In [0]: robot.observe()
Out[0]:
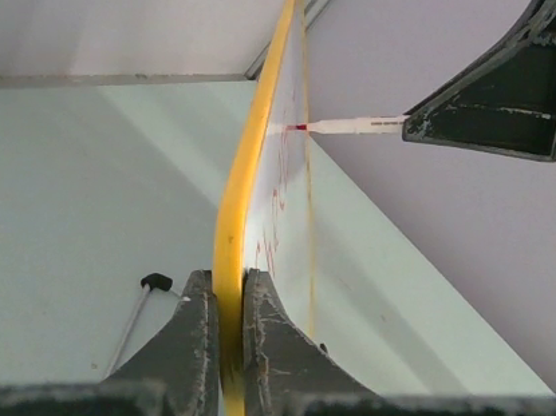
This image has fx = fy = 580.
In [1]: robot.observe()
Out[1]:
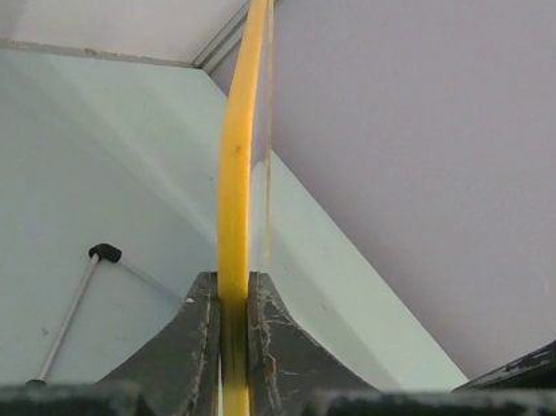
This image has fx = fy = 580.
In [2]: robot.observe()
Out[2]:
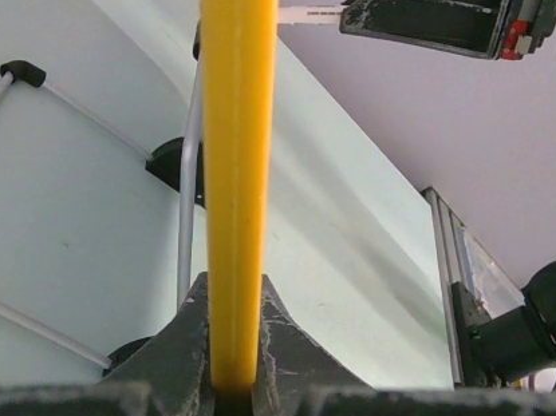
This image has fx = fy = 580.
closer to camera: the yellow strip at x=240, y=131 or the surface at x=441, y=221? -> The yellow strip at x=240, y=131
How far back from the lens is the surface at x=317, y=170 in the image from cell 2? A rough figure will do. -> 23 inches
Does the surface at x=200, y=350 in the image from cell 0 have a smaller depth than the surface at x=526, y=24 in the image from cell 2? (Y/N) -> Y
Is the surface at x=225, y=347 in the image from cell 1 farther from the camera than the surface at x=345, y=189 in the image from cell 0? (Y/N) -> N
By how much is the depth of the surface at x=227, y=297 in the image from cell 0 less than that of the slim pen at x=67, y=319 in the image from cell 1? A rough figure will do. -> 9 inches
